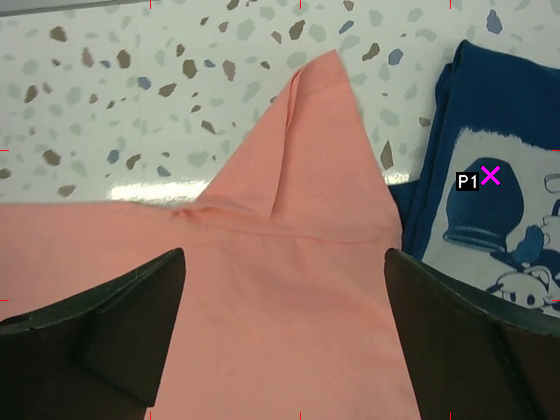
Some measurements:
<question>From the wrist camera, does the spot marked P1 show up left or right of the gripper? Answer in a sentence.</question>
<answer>For the spot marked P1, it's right.</answer>
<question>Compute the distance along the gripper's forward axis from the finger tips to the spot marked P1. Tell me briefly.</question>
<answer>The spot marked P1: 127 mm.</answer>
